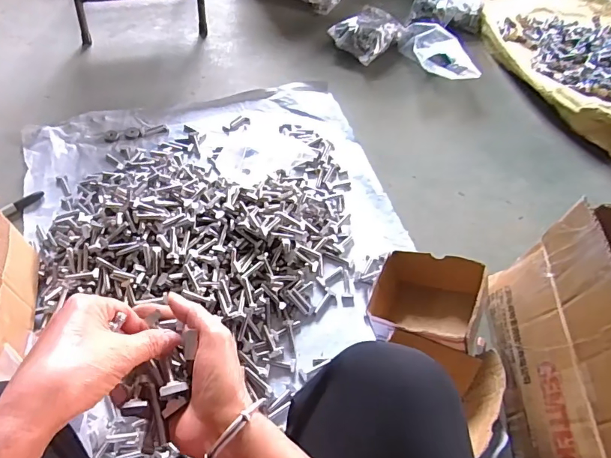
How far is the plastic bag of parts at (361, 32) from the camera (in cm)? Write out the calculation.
Edges: (341, 50), (388, 13)
Physical size ≈ 15.4 cm
Apparent size = √((388 - 341)² + (50 - 13)²) = 60 px
Focal length ≈ 430 px
Distance from the camera = focal length × physical size / apparent size = 430 × 15.4 / 60 = 110.4 cm
